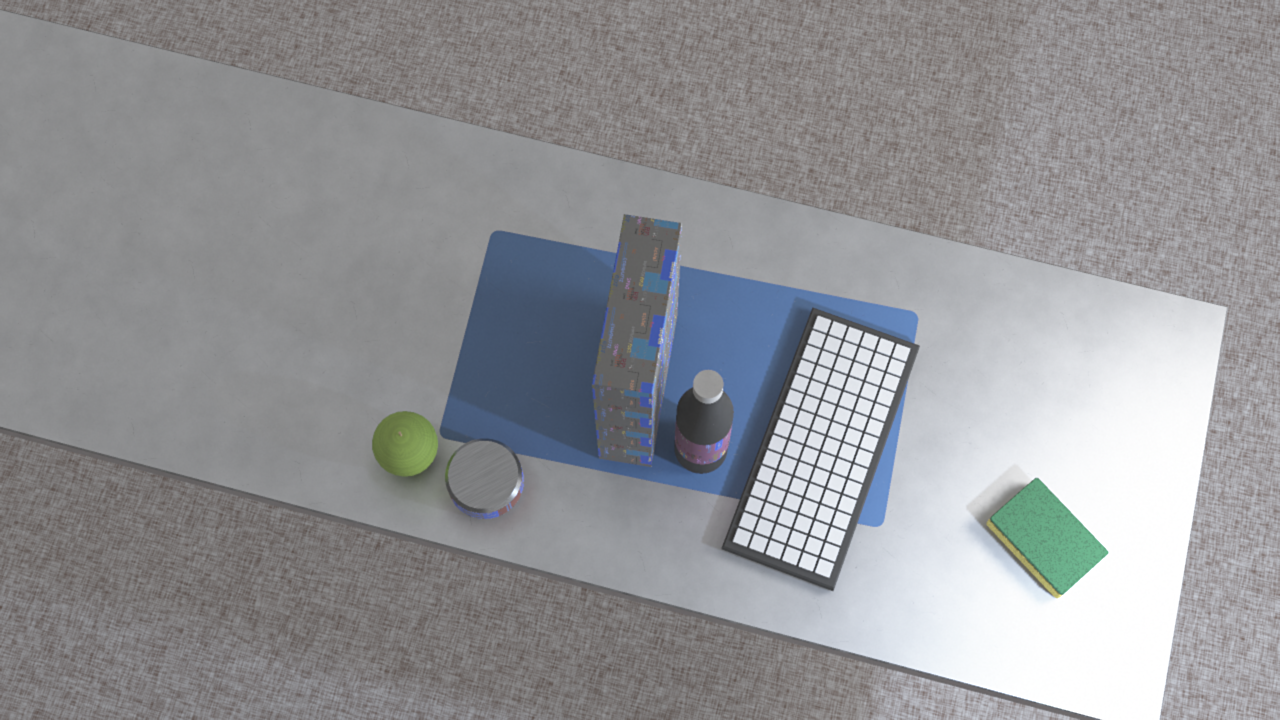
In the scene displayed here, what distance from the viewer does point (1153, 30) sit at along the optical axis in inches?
121.02

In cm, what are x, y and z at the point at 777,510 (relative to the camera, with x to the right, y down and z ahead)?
(15.1, 16.5, 185.6)

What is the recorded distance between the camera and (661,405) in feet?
6.242

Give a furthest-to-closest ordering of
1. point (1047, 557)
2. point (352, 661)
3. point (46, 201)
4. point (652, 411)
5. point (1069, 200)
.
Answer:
point (1069, 200), point (352, 661), point (46, 201), point (1047, 557), point (652, 411)

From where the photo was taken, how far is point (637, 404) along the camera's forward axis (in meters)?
1.676

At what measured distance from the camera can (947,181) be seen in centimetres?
297.7

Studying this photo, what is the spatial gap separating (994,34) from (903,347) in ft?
4.386

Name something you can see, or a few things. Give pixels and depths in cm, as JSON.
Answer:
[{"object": "can", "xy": [484, 478], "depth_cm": 185.0}, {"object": "box", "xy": [637, 339], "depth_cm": 165.3}]

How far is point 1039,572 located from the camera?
1.827 metres

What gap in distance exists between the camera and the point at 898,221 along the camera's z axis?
2952 millimetres

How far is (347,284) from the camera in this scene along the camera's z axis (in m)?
1.963

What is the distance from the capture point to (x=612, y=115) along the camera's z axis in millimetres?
3020

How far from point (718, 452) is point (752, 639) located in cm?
96.4

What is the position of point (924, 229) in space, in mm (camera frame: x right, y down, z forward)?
(497, -228, 2947)

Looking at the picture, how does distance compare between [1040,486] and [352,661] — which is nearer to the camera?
[1040,486]

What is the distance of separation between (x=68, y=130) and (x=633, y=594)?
0.882 m

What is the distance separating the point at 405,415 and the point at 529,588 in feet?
3.113
